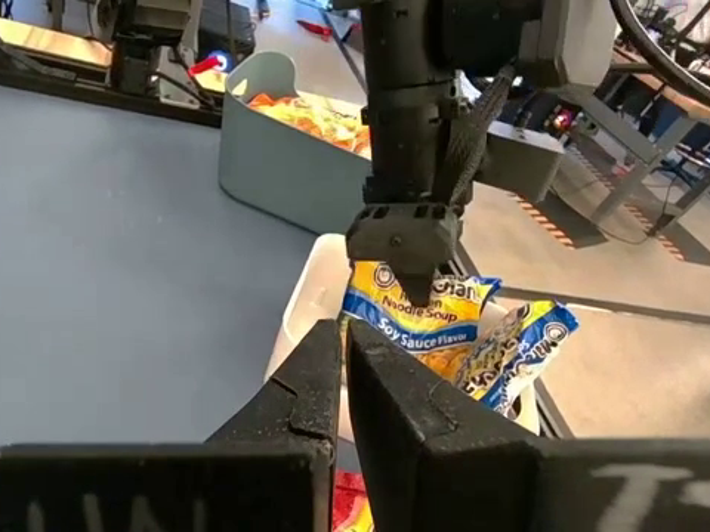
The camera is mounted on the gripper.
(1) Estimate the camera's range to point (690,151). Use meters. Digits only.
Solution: 3.303
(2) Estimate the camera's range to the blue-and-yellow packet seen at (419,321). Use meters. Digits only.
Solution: 0.400
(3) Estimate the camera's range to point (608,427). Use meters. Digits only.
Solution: 1.802
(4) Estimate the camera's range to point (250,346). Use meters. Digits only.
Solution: 0.398
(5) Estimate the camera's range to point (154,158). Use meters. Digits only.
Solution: 0.524
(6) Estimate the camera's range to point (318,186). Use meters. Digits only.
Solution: 0.488
